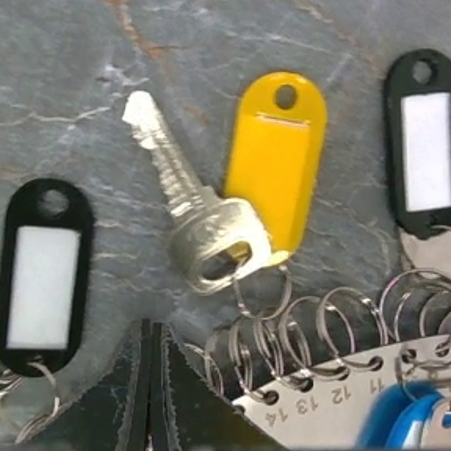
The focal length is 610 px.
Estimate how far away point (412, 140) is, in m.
0.16
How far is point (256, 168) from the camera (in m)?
0.15
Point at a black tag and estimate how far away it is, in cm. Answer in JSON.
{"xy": [422, 91], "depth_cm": 15.6}
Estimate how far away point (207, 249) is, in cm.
15.5
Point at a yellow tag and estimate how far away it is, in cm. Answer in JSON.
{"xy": [282, 108], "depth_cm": 15.2}
